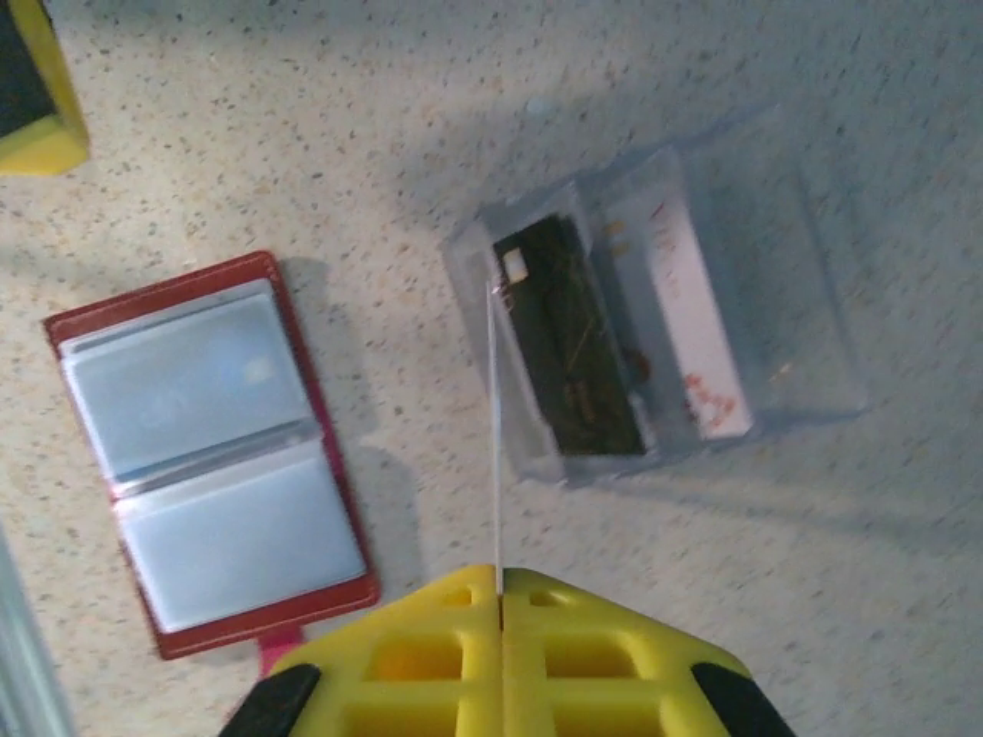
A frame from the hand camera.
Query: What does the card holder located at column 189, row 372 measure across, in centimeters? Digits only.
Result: 9.9
